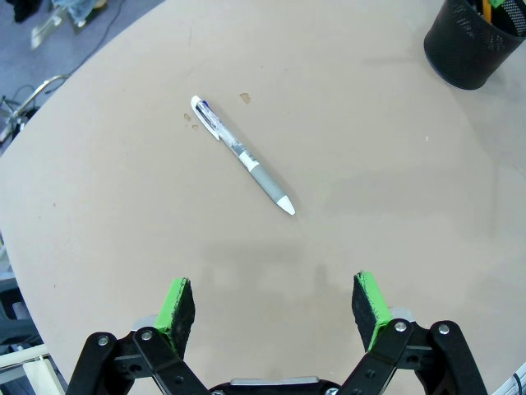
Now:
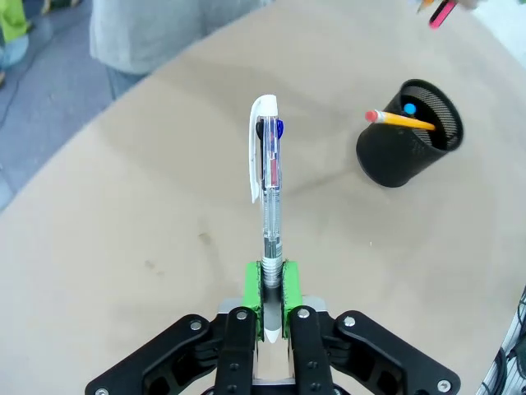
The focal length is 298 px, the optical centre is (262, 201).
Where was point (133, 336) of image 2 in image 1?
[153, 184]
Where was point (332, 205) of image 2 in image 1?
[389, 90]
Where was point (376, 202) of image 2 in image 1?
[441, 100]
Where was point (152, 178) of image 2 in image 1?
[208, 43]
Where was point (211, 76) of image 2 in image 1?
out of view
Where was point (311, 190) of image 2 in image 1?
[368, 71]
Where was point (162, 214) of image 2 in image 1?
[210, 73]
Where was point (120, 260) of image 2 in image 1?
[161, 111]
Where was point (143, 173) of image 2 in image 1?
[201, 39]
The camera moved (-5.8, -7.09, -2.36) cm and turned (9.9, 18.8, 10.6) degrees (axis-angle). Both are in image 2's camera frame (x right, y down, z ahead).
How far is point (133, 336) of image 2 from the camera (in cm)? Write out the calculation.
Same point in image 1: (153, 184)
Lens distortion: too large to triangulate
Depth by eye ≈ 23.6 cm
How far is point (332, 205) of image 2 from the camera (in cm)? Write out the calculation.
Same point in image 1: (389, 90)
Lens distortion: too large to triangulate
Depth by eye ≈ 29.9 cm
